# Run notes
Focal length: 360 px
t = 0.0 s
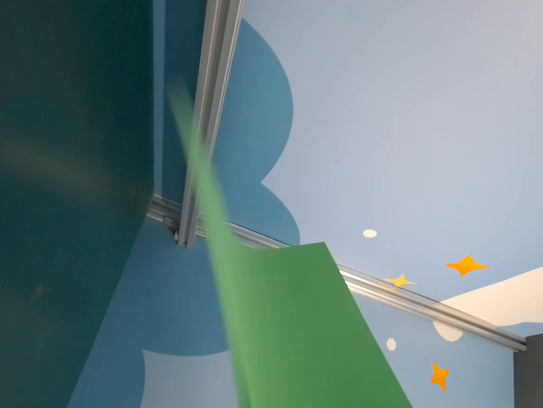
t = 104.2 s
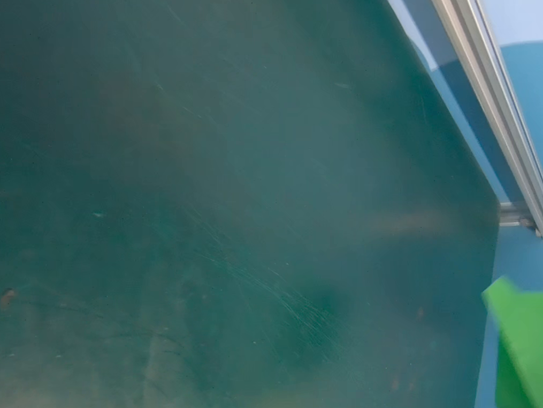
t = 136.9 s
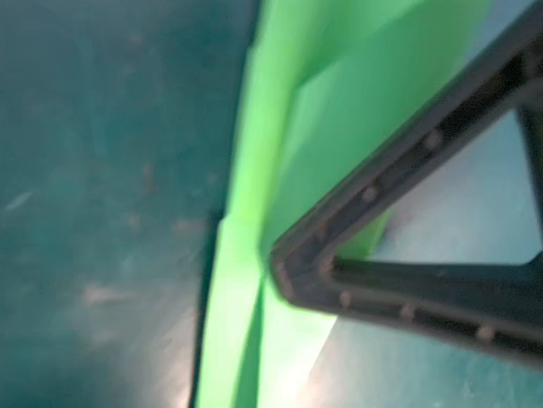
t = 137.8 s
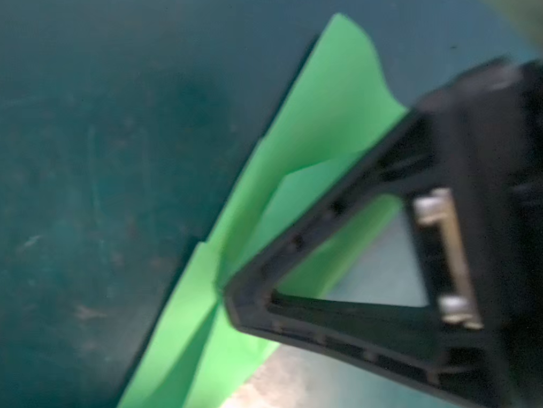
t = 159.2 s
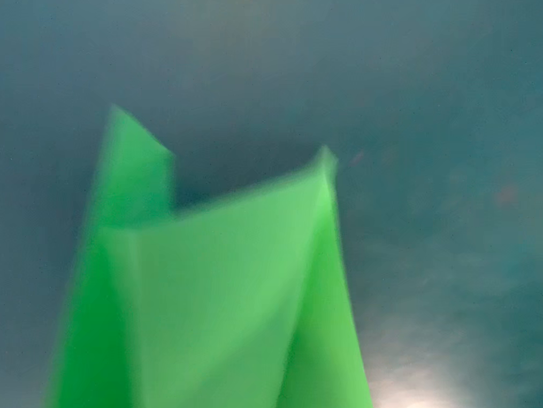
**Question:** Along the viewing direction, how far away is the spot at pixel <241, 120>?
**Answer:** 133 mm.

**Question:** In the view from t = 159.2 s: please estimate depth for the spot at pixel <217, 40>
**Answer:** 136 mm.

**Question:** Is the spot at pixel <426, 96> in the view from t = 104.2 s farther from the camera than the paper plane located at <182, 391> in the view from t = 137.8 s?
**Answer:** Yes.

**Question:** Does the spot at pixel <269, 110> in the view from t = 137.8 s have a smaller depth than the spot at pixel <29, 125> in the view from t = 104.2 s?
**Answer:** Yes.

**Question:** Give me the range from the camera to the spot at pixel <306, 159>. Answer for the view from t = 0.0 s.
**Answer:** 554 mm.

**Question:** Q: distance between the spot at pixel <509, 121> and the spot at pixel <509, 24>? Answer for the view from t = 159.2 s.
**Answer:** 31 mm.

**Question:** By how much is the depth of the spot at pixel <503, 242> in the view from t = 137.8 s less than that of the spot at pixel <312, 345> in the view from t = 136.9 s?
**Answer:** 35 mm.

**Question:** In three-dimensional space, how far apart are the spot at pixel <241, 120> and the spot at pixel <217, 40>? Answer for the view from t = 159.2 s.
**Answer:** 28 mm.

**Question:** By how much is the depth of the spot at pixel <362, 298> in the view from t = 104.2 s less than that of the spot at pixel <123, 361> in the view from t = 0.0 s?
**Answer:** 188 mm.

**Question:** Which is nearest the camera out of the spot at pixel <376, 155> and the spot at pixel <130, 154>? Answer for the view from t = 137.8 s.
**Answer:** The spot at pixel <376, 155>.

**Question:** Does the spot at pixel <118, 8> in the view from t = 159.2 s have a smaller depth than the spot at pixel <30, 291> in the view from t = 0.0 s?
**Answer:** Yes.

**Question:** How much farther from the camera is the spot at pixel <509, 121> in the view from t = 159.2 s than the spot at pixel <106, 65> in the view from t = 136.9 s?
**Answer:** 44 mm.

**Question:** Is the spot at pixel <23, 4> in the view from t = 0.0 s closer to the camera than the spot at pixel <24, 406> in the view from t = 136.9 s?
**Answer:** No.

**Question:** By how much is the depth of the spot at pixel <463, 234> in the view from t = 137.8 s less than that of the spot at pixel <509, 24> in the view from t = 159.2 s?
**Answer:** 65 mm.

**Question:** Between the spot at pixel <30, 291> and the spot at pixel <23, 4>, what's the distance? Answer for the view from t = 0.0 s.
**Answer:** 203 mm.

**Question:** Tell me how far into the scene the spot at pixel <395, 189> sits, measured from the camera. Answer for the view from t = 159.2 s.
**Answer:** 128 mm.

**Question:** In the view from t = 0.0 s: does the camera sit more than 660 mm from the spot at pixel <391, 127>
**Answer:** No.

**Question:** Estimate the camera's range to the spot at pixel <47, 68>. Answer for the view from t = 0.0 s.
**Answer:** 241 mm.

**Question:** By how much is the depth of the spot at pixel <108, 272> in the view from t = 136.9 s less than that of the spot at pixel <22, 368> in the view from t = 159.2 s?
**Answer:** 48 mm.

